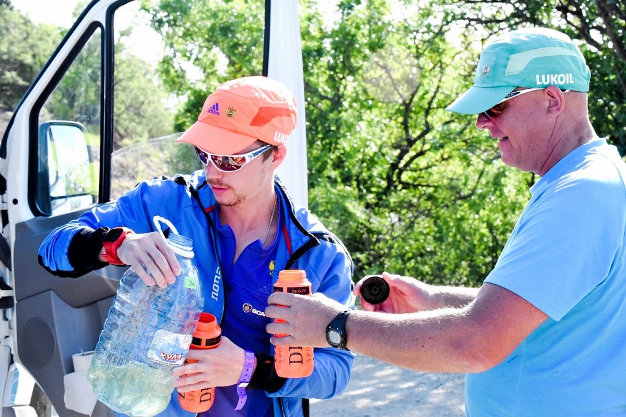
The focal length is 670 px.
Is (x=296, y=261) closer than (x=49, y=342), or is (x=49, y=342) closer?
(x=296, y=261)

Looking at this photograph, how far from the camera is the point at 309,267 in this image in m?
2.31

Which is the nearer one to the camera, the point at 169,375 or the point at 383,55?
the point at 169,375

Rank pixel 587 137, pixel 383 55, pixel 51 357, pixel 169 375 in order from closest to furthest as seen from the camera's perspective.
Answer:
1. pixel 587 137
2. pixel 169 375
3. pixel 51 357
4. pixel 383 55

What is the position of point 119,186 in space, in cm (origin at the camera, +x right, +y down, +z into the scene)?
(-100, -11, 344)

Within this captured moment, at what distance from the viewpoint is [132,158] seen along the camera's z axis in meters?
3.56

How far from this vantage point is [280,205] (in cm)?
254

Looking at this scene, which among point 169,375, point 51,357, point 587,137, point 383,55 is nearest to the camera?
point 587,137

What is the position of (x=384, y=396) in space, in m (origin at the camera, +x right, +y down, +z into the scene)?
(0.57, 1.49, 5.27)

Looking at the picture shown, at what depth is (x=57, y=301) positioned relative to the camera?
2971 mm

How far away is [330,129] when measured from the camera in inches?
331

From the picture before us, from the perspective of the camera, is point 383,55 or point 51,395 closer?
point 51,395

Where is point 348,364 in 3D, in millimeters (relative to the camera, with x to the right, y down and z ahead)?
(124, 551, 2354)

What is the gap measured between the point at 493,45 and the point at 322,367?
1161mm

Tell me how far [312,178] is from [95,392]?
616cm

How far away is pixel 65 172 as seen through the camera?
326cm

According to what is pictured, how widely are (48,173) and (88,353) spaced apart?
2.94 ft

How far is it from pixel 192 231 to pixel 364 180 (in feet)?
22.5

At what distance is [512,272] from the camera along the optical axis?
5.07ft

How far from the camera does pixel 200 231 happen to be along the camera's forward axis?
236cm

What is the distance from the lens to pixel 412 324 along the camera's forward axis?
1.64 meters

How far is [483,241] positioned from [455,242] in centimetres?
36

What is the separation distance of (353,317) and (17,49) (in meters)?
18.2
